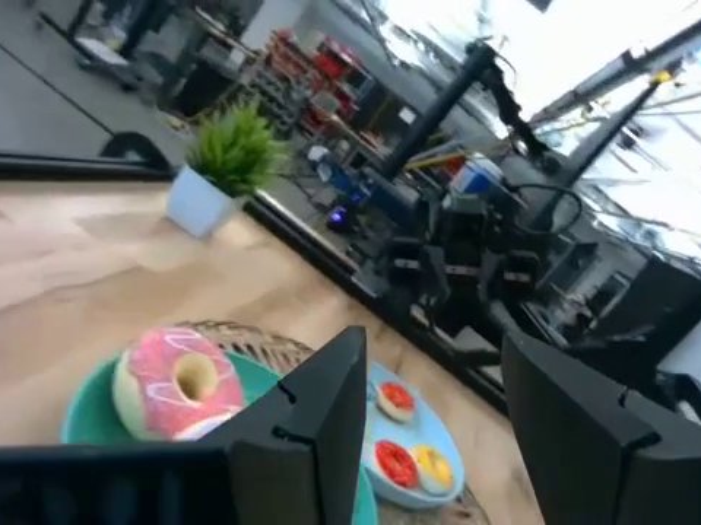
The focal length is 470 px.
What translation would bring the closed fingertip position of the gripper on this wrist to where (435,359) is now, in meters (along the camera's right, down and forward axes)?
(0.087, 0.103, 0.482)

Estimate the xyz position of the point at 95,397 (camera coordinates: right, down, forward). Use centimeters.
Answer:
(-12.9, 6.9, 25.3)

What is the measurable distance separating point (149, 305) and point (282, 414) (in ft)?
1.038

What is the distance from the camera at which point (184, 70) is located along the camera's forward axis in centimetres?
329.9

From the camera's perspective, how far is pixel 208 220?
47.5cm

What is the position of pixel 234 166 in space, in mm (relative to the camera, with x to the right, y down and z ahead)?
(-111, -93, 473)

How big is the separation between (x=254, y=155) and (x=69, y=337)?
24.8 centimetres

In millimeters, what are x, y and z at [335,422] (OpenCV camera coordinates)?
(-2, 23, 67)

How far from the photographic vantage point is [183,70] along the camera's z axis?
129.89 inches

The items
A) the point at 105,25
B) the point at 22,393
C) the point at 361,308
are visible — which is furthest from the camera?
the point at 105,25

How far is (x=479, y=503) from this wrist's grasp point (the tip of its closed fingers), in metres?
0.348

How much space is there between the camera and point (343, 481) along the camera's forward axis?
7.6 centimetres

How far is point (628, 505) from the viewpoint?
0.186 feet

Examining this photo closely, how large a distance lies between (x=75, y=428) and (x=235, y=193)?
288 mm

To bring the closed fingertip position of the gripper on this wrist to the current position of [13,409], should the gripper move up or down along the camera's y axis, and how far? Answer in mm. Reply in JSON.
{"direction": "down", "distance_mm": 49}

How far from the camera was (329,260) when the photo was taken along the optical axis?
1.975 ft

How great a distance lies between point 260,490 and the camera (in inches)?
1.57

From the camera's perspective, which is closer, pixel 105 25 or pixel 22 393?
pixel 22 393

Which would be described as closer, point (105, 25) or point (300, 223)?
point (300, 223)

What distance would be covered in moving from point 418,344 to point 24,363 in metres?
0.417

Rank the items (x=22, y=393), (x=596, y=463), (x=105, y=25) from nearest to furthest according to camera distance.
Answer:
(x=596, y=463), (x=22, y=393), (x=105, y=25)

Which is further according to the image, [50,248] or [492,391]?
[492,391]

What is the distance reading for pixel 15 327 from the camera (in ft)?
0.902

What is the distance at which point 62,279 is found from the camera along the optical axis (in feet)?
1.066

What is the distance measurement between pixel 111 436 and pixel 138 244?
19.7cm

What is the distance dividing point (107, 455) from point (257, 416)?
31mm

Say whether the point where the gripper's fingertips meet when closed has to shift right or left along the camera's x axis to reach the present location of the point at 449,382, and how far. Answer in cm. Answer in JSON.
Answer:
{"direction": "right", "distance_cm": 9.7}
